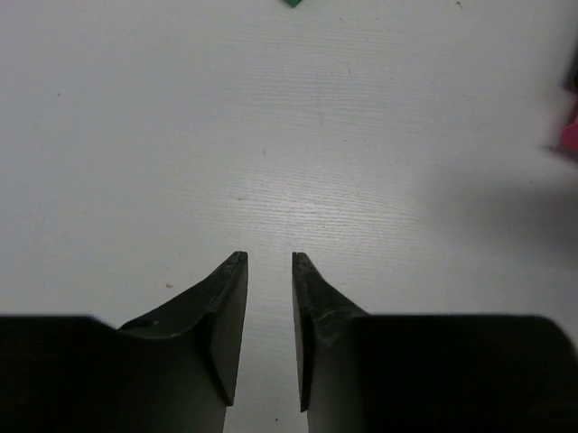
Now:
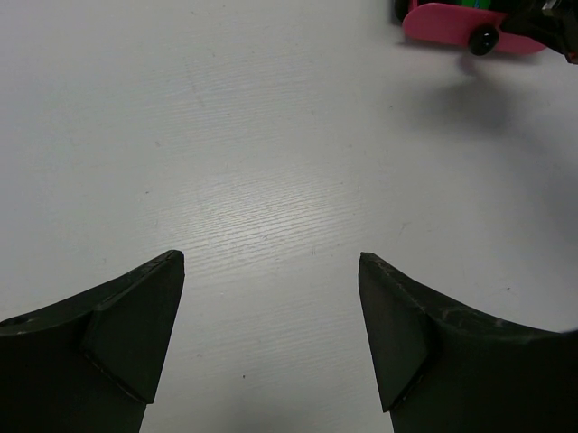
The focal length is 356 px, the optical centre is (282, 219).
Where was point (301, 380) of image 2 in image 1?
out of view
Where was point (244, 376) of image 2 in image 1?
[274, 418]
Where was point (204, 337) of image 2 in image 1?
[248, 365]
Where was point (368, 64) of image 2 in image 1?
[518, 126]
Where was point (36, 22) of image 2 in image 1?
out of view
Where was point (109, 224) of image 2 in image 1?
[194, 219]
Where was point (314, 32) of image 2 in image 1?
[468, 74]
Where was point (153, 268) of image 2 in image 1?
on the gripper
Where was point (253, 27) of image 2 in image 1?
[401, 51]
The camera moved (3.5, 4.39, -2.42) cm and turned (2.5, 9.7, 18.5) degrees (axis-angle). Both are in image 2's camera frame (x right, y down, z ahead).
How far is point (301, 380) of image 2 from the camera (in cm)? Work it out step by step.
Same point in image 1: out of view, so can't triangulate
Depth by eye ~ 32.1 cm
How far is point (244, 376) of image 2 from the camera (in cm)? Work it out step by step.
Same point in image 1: (274, 418)
Lens distortion: small
Corrected for the turn = (274, 418) rotated by (-2.5, -9.7, -18.5) degrees = (282, 441)
Shift in y = 441 - 376 = 65 px
Pixels from centre = 441 - 219 = 222 px
Depth = (focal length * move down - pixels from centre * move ahead) / shift = (356 * 4.39 - 222 * (-2.42)) / 65 = (1562.84 - (-537.24)) / 65 = 2100.08 / 65 = 32.3 cm
